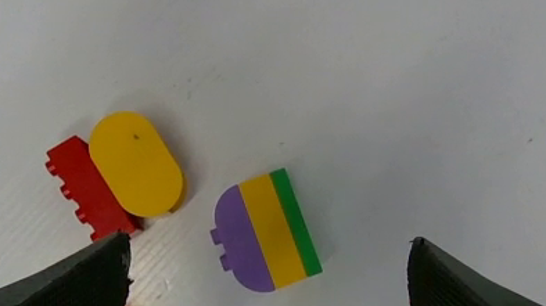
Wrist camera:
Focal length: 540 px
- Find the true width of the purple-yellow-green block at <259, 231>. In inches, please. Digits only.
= 1.9
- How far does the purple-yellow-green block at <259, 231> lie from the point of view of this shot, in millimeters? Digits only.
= 307
